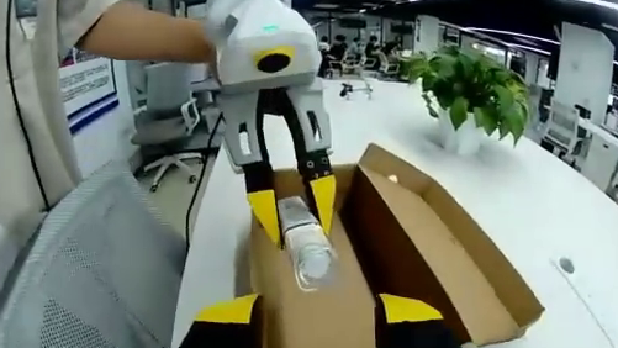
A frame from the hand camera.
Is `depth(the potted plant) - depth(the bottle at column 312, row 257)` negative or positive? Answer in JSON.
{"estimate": "positive"}
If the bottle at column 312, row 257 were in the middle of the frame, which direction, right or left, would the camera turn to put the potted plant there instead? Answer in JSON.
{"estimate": "right"}
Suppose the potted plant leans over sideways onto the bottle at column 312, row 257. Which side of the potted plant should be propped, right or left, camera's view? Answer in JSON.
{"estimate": "left"}
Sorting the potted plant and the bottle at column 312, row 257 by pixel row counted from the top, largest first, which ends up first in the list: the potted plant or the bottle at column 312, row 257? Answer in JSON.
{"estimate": "the bottle"}
